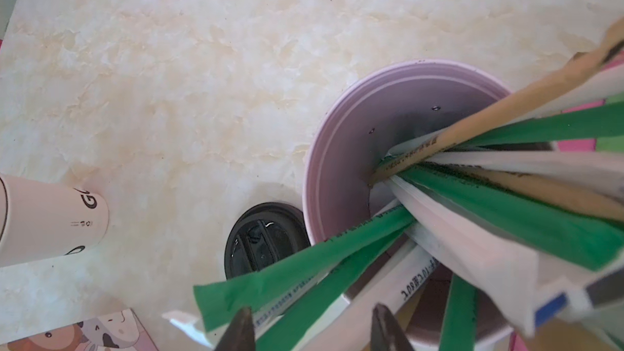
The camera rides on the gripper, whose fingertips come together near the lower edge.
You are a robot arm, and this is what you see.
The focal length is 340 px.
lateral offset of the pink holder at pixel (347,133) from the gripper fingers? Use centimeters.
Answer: Right: 1.9 centimeters.
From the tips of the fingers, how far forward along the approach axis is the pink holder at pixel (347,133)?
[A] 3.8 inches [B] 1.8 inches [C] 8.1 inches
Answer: A
